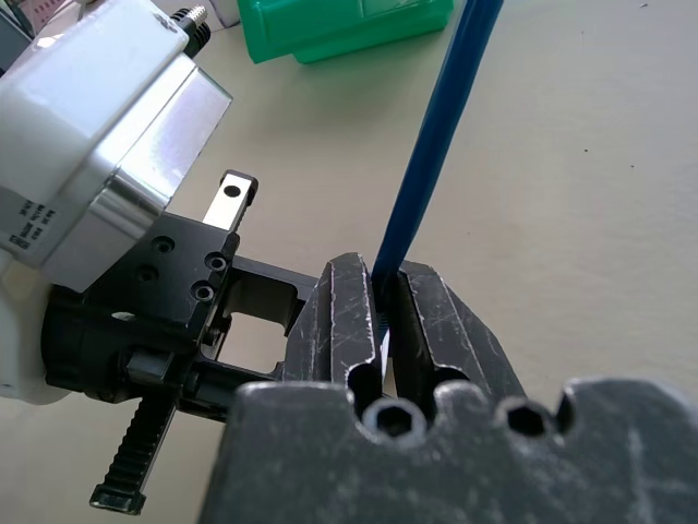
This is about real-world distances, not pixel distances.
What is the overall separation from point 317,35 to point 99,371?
0.708 ft

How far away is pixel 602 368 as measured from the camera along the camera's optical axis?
0.128m

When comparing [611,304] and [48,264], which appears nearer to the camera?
[48,264]

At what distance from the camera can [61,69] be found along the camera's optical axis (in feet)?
0.229

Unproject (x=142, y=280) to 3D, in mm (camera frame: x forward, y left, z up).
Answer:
(109, 51, -5)

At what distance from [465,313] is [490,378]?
0.015 metres

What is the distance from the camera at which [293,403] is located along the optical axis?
0.168 ft

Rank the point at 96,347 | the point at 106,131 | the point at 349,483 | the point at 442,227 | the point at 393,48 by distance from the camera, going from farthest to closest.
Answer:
1. the point at 393,48
2. the point at 442,227
3. the point at 96,347
4. the point at 106,131
5. the point at 349,483

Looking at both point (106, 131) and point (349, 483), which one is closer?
point (349, 483)

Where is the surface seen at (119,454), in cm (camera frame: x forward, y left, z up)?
(11.2, 5.9, -5.1)

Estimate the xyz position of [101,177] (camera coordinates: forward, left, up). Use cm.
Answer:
(7.2, 4.1, 1.4)

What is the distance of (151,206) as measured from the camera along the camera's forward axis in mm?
78

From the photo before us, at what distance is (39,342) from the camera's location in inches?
4.08

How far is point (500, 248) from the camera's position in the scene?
16.2 centimetres

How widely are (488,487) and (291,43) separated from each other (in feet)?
0.856

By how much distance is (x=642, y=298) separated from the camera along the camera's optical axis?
13.3 cm

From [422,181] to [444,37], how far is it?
0.201m

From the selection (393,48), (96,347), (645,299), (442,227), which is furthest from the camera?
(393,48)

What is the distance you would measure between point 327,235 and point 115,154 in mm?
131

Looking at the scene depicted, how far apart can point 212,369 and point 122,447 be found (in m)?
0.031

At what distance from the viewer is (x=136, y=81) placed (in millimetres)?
77

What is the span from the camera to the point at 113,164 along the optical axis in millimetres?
73

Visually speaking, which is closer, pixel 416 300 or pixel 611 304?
pixel 416 300
